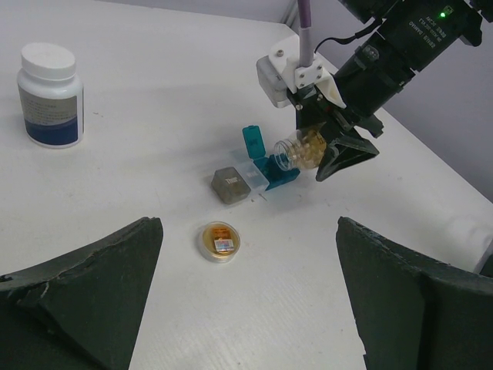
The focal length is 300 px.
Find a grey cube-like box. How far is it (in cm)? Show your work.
Position in the image: (228, 184)
Edges: (218, 170), (240, 200)
Size in pixels = sqrt((240 - 218)**2 + (200 - 170)**2) = 37 px
Real size ~ 4.1 cm
Depth = focal length * real size / size in pixels = 300 * 4.1 / 37 = 33.2 cm
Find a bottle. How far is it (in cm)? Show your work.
Position in the image: (48, 81)
Edges: (49, 44), (51, 147)
Size in pixels = sqrt((51 - 49)**2 + (147 - 44)**2) = 103 px
Real size ~ 9.4 cm
Depth = focal length * real size / size in pixels = 300 * 9.4 / 103 = 27.4 cm
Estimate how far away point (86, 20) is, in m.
0.476
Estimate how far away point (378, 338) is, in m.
0.100
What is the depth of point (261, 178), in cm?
35.1
